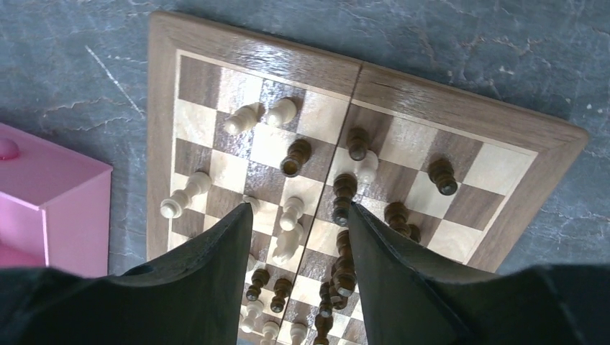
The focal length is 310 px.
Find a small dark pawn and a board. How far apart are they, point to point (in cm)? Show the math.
Small dark pawn: at (261, 277), depth ≈ 26.8 cm
Board: at (223, 67), depth ≈ 20.6 cm
Offset in the image plane ≈ 16.1 cm
Depth offset = 26.8 − 20.6 = 6.2 cm
Distance = √(offset in the image plane² + depth offset²) = √(16.1² + 6.2²) = 17.3 cm
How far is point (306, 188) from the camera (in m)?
0.232
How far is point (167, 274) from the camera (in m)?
0.069
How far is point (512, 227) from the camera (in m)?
0.216
